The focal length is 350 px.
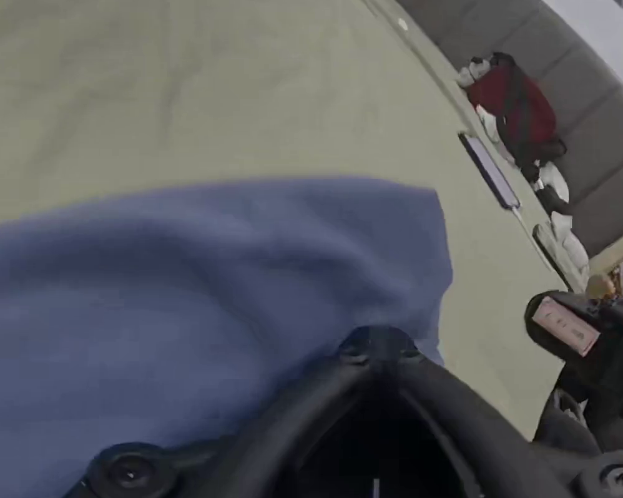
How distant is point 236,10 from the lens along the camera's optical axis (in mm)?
315

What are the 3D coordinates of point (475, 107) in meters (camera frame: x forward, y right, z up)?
(0.759, 0.402, 0.345)

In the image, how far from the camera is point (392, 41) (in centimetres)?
63.0

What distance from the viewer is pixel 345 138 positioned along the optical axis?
313mm

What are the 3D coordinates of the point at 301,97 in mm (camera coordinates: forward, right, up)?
(304, -13, 136)

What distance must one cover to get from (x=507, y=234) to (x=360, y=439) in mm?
451

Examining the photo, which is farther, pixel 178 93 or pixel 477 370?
pixel 477 370

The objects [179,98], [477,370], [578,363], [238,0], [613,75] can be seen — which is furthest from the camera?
[613,75]

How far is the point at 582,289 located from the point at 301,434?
2.337 ft

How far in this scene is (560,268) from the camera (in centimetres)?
52.0

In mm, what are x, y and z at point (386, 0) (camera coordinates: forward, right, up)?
(876, 205, 748)

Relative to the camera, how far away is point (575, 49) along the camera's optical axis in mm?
633

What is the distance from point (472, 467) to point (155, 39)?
29.6 cm

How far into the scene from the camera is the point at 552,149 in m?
0.692

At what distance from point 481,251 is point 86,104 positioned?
1.265 feet

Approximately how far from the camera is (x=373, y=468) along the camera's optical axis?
80 mm

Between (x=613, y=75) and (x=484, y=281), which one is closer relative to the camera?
(x=484, y=281)

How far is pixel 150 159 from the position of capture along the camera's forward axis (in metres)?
0.180

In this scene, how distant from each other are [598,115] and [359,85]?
2.302ft

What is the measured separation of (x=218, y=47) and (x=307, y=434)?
29.4 centimetres

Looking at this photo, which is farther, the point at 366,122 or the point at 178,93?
the point at 366,122

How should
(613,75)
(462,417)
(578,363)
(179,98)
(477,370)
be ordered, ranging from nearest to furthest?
(462,417) → (578,363) → (179,98) → (477,370) → (613,75)

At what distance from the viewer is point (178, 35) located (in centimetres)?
23.9
